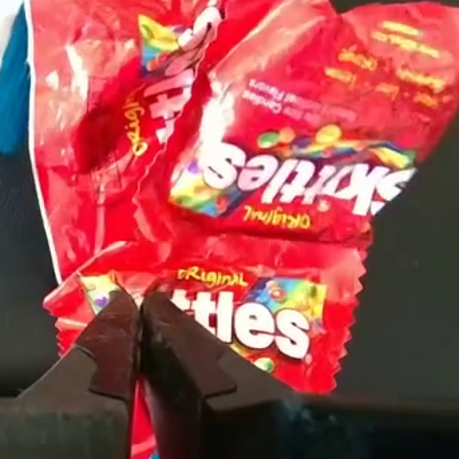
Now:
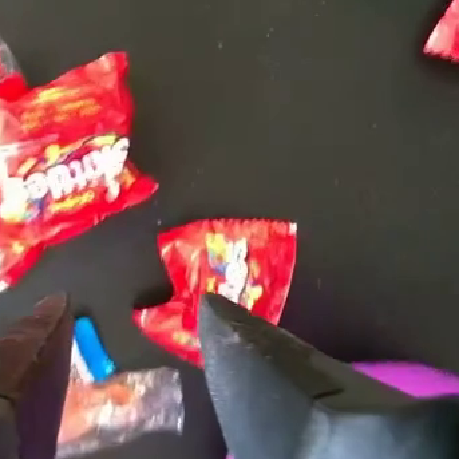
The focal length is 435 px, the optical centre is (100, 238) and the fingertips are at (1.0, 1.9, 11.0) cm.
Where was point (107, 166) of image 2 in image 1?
[361, 195]
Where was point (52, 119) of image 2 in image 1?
[374, 86]
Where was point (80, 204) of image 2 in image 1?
[287, 226]
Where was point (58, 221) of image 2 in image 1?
[230, 232]
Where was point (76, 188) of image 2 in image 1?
[299, 201]
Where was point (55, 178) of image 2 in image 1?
[285, 175]
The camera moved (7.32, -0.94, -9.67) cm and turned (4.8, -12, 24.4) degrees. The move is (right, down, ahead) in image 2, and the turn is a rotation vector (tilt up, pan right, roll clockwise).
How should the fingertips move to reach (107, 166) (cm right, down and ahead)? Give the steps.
Same point in image 1: (361, 195)
Lens distortion: small
Corrected for the turn = (361, 195) rotated by (-4.8, 12, -24.4) degrees = (454, 87)
Parallax in x = 454 - 107 = 347 px
Pixels from centre = 454 - 100 = 354 px
Depth = (focal length * move right - pixels from centre * move ahead) / parallax = (435 * 7.32 - 354 * (-9.67)) / 347 = (3184.2 - (-3423.18)) / 347 = 6607.38 / 347 = 19.0 cm
Right of the camera = (x - centre x) * depth / focal length = (107 - 100) * 19.0 / 435 = 0.3 cm
Down from the camera = (y - centre y) * depth / focal length = (166 - 238) * 19.0 / 435 = -3.1 cm
From the fingertips = (right, down, depth) - fingertips = (0.3, -3.1, 19.0) - (1.0, 1.9, 11.0) = (-0.7, -5.0, 8.0) cm
Between the fingers? no
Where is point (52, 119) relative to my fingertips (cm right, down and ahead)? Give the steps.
Same point in image 1: (374, 86)
Lens distortion: small
Corrected for the turn = (374, 86) rotated by (-4.8, 12, -24.4) degrees = (408, -24)
Parallax in x = 408 - 52 = 356 px
Pixels from centre = 408 - 100 = 308 px
Depth = (focal length * move right - pixels from centre * move ahead) / parallax = (435 * 7.32 - 308 * (-9.67)) / 356 = (3184.2 - (-2978.36)) / 356 = 6162.56 / 356 = 17.3 cm
Right of the camera = (x - centre x) * depth / focal length = (52 - 100) * 17.3 / 435 = -1.9 cm
Down from the camera = (y - centre y) * depth / focal length = (119 - 238) * 17.3 / 435 = -4.7 cm
From the fingertips = (right, down, depth) - fingertips = (-1.9, -4.7, 17.3) - (1.0, 1.9, 11.0) = (-2.9, -6.6, 6.3) cm
Between the fingers? no
